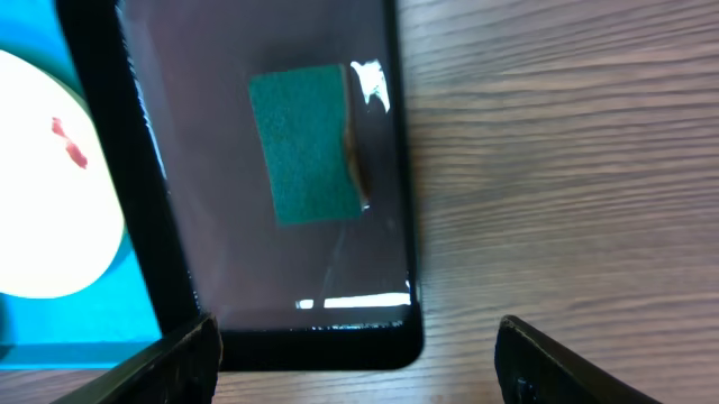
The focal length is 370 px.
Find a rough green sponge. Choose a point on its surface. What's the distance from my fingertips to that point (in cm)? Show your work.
Where the fingertips would meet: at (355, 334), depth ≈ 9.5 cm
Rough green sponge: at (298, 97), depth ≈ 20.7 cm
Forward = object depth − fingertip depth = 20.7 − 9.5 = 11.2 cm
Right of the fingertips ≈ -3.3 cm
Down from the fingertips ≈ -9.4 cm
Straight-line distance = √(forward² + right² + down²) = √(11.2² + (-3.3)² + (-9.4)²) = 15.0 cm
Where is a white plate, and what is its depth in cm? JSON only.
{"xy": [61, 213], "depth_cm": 27.8}
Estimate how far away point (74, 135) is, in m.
0.255
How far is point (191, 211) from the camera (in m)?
0.268
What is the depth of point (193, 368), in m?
0.081
